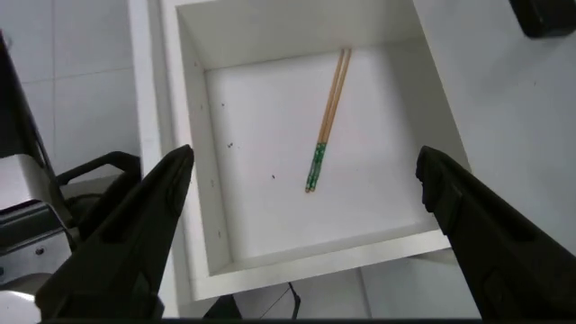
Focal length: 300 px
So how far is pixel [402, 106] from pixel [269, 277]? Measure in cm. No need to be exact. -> Roughly 33 centimeters
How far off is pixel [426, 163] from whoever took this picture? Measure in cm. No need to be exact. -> Roughly 12 centimeters
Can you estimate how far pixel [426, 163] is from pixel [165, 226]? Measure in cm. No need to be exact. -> Roughly 10 centimeters
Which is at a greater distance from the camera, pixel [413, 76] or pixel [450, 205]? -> Pixel [413, 76]
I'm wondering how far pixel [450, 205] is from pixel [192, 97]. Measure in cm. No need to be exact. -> Roughly 30 centimeters
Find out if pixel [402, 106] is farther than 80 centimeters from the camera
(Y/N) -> N
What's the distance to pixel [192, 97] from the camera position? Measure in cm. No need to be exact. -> Roughly 33 centimeters
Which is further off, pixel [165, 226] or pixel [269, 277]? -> Pixel [269, 277]
